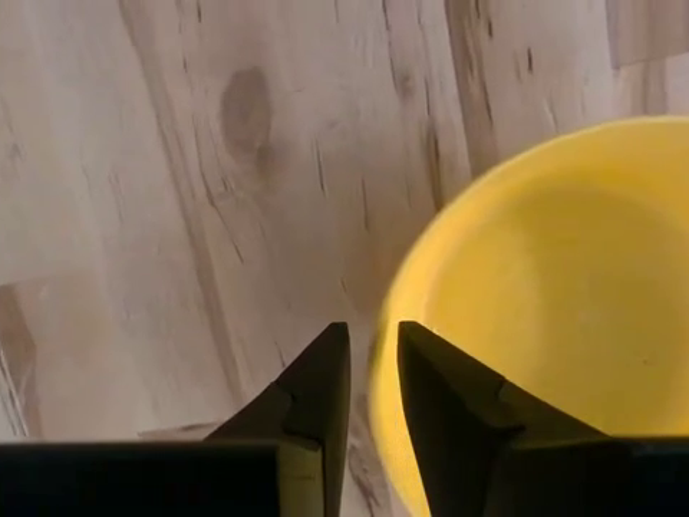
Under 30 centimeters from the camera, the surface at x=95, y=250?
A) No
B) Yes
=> B
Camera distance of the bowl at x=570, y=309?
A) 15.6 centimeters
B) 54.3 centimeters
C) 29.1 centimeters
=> A
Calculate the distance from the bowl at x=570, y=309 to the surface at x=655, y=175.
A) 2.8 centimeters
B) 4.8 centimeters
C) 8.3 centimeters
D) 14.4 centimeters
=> B
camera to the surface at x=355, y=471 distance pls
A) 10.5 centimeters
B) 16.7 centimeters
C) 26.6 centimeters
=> B
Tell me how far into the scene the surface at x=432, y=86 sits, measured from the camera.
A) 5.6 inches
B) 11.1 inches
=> A
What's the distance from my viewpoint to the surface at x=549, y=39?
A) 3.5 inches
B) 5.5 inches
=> B
